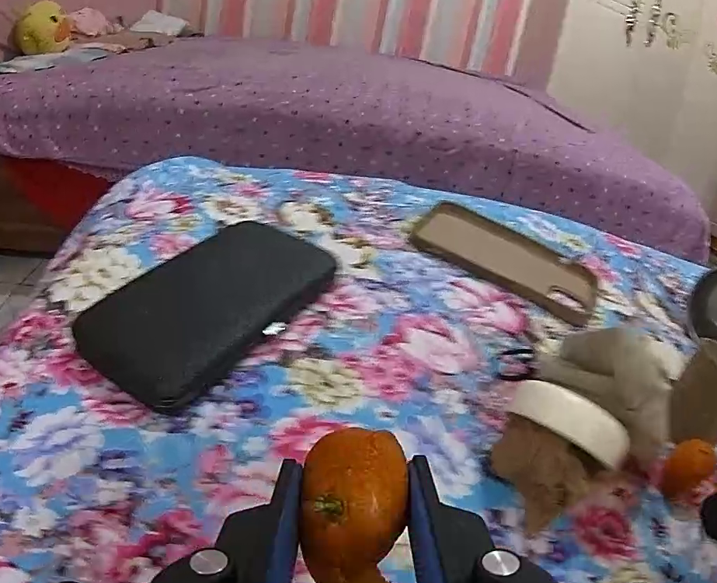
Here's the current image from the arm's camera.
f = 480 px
Is the surface at (7,206) in front of the surface at (579,480), as seen from the camera?
A) Yes B) No
B
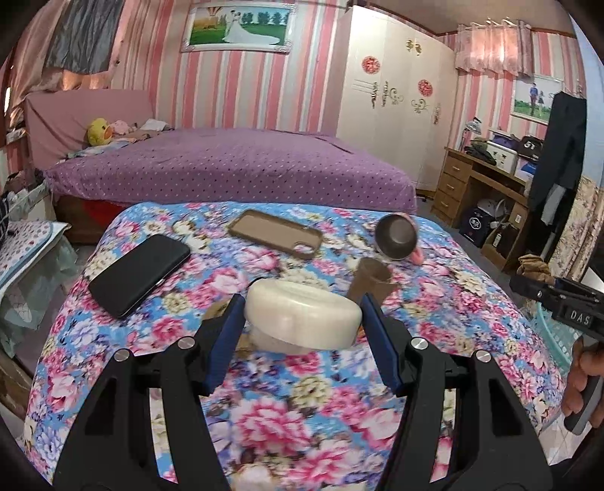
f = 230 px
Is the surface at (420,103) in front of the surface at (131,288), as seen from the camera?
A) No B) Yes
A
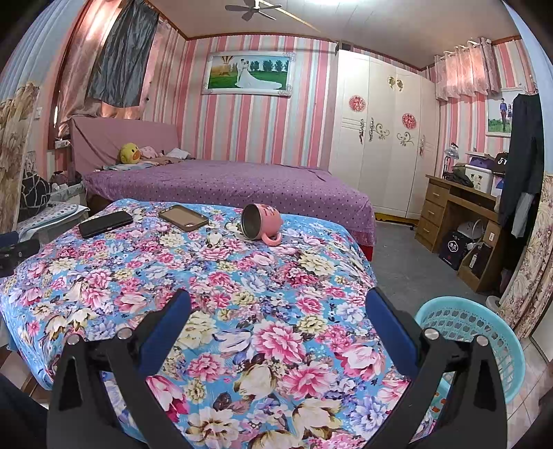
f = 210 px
Is the surface at (352,92) in front of the surface at (198,94), as seen from the camera?
A) No B) Yes
B
